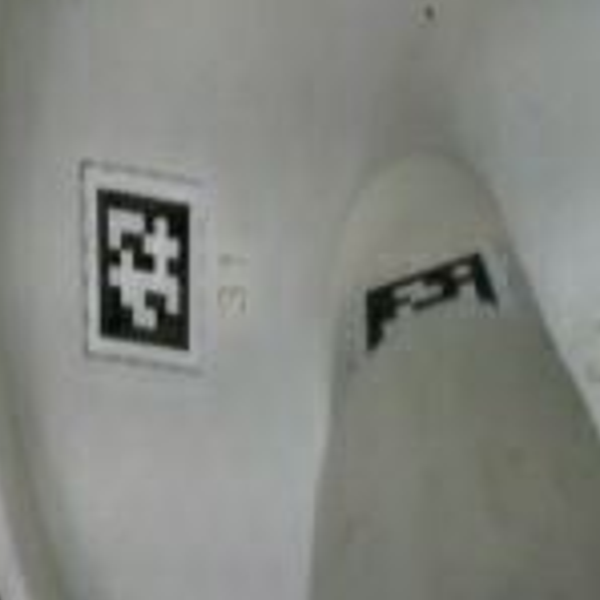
The distance from the camera to the surface at (227, 2) is 5 inches.
The distance from the camera to the surface at (360, 489) is 3 inches.
The distance from the camera to the surface at (589, 66) is 5 inches.
The distance from the camera to the surface at (159, 352) is 6 inches.
The distance from the camera to the surface at (235, 404) is 6 inches.
The distance from the camera to the surface at (388, 465) is 3 inches.
